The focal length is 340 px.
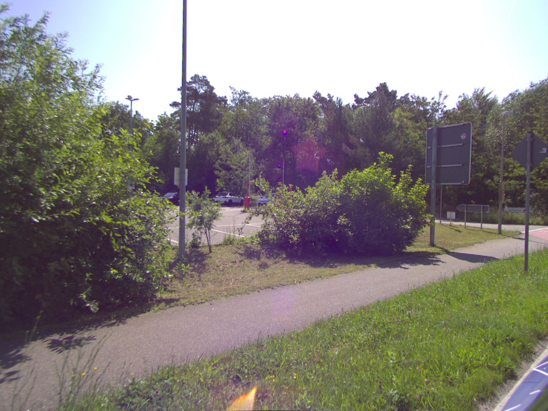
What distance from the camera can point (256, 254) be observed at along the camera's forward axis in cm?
948

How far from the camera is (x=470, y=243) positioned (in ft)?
44.2

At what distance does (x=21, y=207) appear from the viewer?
4.28m

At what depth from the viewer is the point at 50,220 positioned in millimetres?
4450

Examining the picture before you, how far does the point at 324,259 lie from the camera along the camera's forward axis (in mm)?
10099

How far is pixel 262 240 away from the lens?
11250mm

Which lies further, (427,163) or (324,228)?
(427,163)

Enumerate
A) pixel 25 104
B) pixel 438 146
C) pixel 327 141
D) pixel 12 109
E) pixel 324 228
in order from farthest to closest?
1. pixel 327 141
2. pixel 438 146
3. pixel 324 228
4. pixel 12 109
5. pixel 25 104

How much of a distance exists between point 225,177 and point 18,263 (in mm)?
36877

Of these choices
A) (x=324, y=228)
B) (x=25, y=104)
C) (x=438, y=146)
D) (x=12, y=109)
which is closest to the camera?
(x=25, y=104)

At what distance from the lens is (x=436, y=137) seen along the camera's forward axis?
43.7ft

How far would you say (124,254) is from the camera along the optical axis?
5402mm

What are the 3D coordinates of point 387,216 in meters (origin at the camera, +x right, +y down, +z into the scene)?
(4.04, 0.37, 12.06)

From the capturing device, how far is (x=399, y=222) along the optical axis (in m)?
10.5

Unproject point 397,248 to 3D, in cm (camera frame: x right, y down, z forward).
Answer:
(408, 136, 1124)

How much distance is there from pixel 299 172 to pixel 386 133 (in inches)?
503

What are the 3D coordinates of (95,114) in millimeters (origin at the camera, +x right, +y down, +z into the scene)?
(-2954, -1439, 5574)

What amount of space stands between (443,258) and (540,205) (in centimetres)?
2657

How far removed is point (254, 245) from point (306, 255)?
1.61 m

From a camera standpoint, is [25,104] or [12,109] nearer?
[25,104]

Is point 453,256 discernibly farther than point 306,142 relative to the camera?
No

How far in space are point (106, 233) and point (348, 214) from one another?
25.1 ft

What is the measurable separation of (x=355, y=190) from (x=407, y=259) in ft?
8.16
